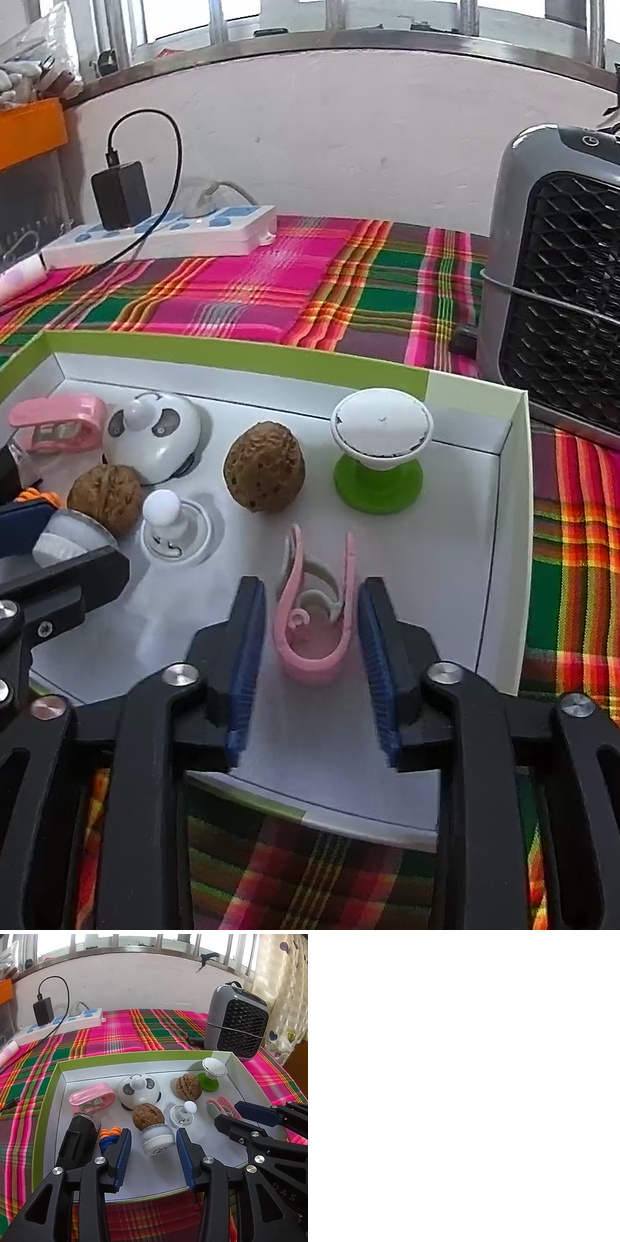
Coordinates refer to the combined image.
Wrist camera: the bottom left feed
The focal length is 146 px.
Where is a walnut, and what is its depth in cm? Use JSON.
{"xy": [148, 1116], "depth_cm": 12.4}
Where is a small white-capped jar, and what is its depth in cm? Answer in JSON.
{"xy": [156, 1139], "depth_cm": 10.8}
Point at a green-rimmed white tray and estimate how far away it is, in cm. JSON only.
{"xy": [44, 1123], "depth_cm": 10.1}
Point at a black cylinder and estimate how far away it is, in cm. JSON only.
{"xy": [78, 1137], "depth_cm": 10.1}
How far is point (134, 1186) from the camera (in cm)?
10.3
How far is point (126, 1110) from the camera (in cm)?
15.0
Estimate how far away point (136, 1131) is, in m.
0.136
